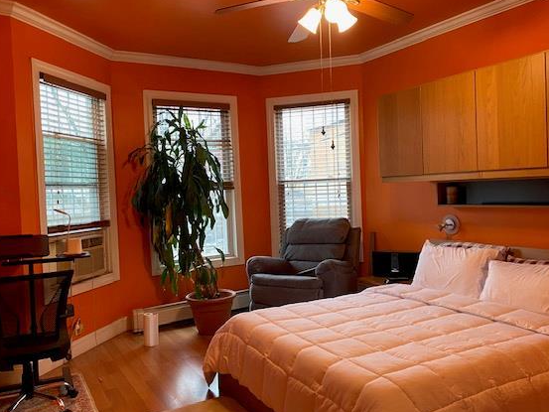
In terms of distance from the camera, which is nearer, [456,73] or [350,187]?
[456,73]

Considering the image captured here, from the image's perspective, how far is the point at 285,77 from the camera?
535 centimetres

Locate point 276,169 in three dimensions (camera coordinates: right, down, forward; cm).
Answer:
(2, -42, 542)

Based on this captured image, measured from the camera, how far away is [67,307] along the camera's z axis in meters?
3.14

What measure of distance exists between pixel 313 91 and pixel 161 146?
5.90 feet

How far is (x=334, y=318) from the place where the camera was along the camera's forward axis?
2.95 m

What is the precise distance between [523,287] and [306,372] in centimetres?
155

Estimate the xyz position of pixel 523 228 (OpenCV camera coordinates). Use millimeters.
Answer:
(1917, 175, 3661)

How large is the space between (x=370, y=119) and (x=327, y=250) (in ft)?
4.84

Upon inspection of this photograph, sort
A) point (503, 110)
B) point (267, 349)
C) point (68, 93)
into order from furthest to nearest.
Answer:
point (68, 93) → point (503, 110) → point (267, 349)

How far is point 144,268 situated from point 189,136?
4.61ft

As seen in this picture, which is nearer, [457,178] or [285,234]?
[457,178]

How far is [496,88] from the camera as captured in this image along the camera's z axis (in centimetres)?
341

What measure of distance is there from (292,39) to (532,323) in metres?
2.26

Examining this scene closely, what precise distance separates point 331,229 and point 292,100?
61.1 inches

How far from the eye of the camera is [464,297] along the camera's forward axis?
325 centimetres

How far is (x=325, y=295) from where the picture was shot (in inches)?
174

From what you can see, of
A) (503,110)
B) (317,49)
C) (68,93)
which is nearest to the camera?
(503,110)

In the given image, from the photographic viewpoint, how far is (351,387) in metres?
2.06

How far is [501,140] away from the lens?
11.2ft

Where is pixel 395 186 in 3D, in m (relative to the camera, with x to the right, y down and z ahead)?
(1.23, -0.20, 4.81)

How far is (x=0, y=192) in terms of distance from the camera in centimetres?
342

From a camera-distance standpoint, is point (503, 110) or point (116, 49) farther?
point (116, 49)
